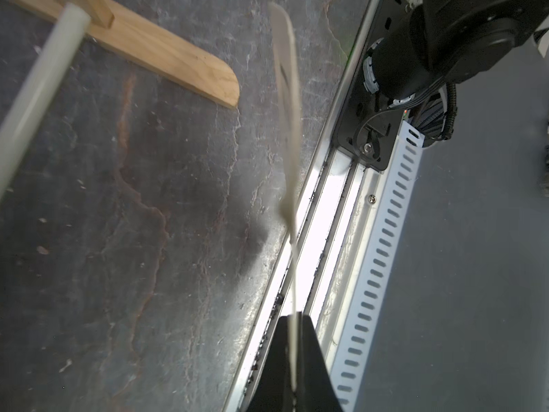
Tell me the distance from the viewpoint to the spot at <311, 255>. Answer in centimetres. 22.4 cm
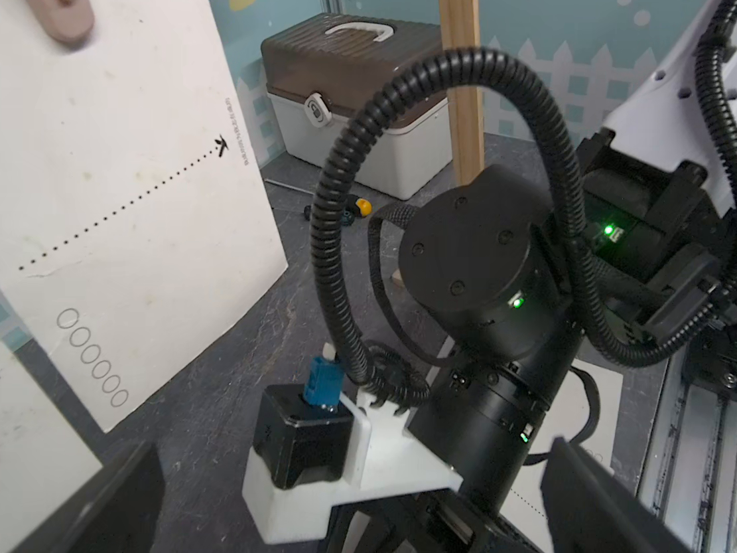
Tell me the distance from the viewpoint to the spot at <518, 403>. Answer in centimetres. 22.7 cm
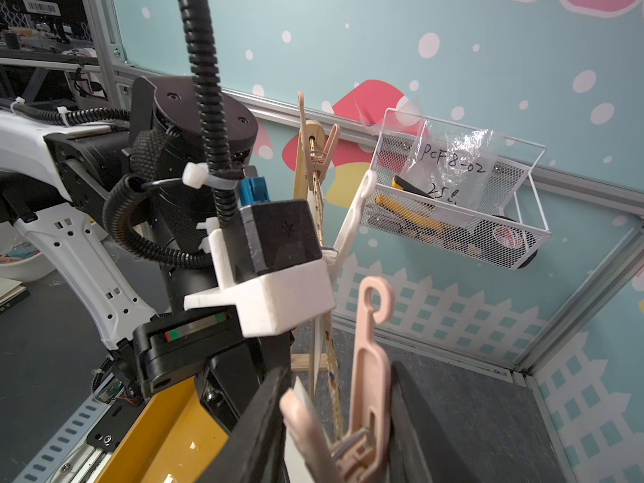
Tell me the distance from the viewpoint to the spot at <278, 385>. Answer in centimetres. 8.5 cm
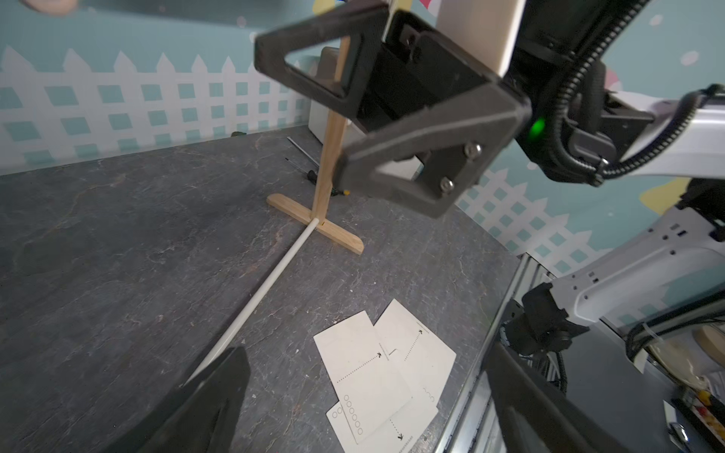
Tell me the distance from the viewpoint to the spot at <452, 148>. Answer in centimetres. 11.9 cm
